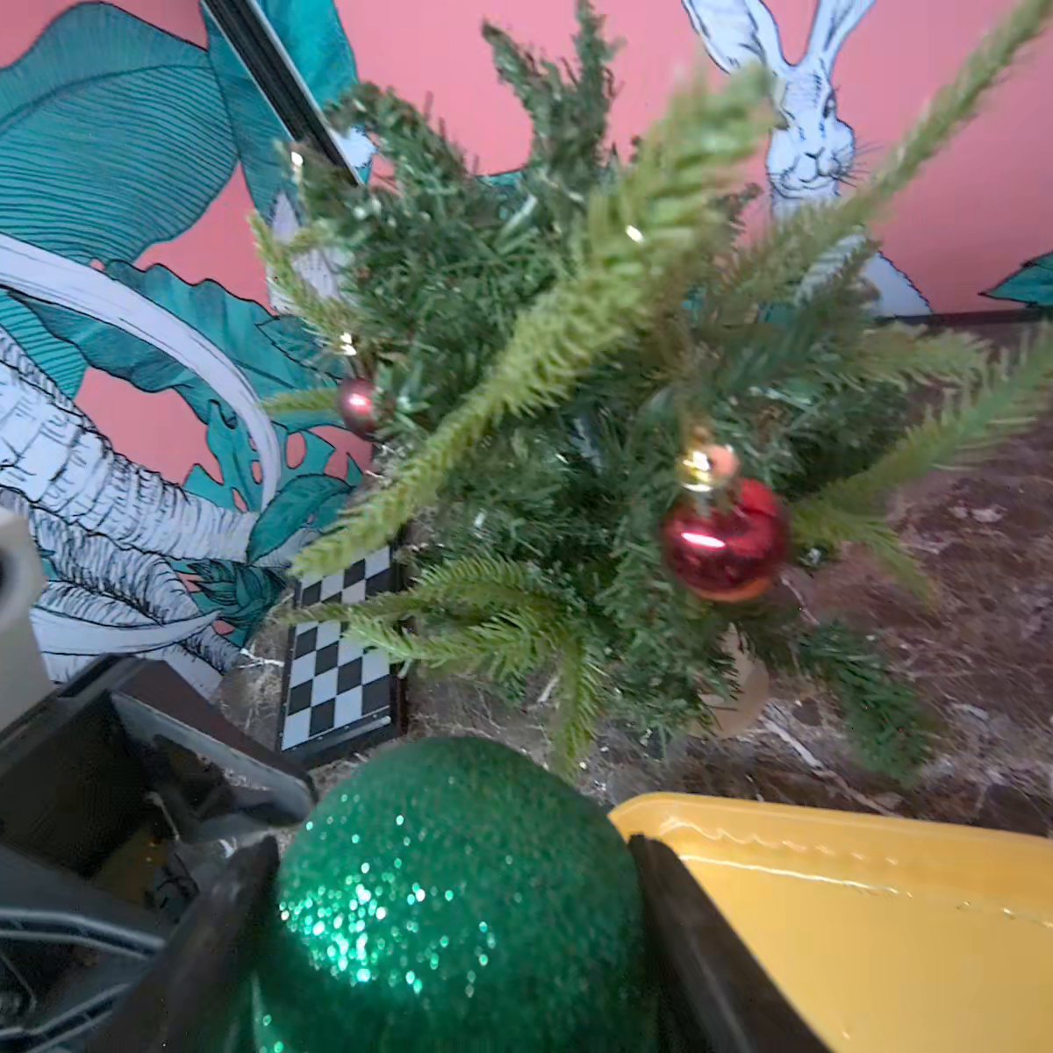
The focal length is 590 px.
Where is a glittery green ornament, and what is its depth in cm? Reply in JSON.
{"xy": [458, 897], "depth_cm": 6.6}
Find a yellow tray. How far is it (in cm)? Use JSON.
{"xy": [937, 937], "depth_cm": 28.7}
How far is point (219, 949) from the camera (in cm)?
6.4
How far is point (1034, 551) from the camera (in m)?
0.36
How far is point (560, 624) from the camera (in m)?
0.24
